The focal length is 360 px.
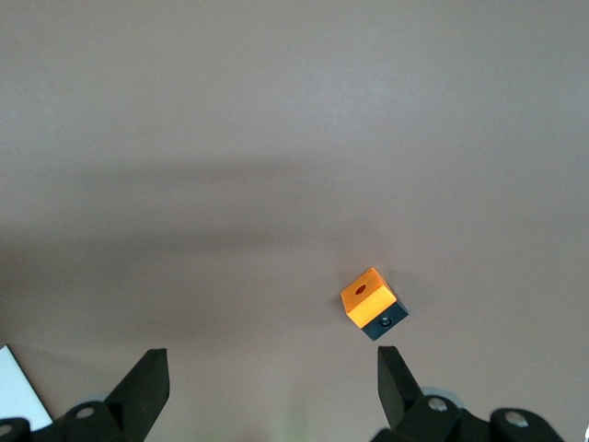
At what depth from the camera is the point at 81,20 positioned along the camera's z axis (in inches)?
19.51

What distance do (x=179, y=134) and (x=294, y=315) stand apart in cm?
35.0

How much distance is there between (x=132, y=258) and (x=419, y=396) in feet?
1.856

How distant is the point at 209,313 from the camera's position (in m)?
0.613

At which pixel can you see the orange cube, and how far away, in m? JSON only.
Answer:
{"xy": [373, 304], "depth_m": 0.534}

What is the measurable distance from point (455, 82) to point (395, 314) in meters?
0.358

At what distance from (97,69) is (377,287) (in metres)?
0.522

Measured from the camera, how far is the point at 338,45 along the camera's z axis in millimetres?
510

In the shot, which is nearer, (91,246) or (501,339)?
(91,246)

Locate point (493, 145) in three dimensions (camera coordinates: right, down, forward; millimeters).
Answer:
(306, -119, 549)

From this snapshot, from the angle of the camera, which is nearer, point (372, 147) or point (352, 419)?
point (372, 147)

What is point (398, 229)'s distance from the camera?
581 millimetres

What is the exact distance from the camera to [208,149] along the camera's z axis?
1.784 ft

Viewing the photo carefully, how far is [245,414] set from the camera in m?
0.668

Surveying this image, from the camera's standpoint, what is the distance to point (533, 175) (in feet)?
1.844

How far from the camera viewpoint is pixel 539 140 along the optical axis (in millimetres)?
548

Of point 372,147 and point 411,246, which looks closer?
point 372,147

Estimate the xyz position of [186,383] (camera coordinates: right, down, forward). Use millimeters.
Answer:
(-202, 295, 648)
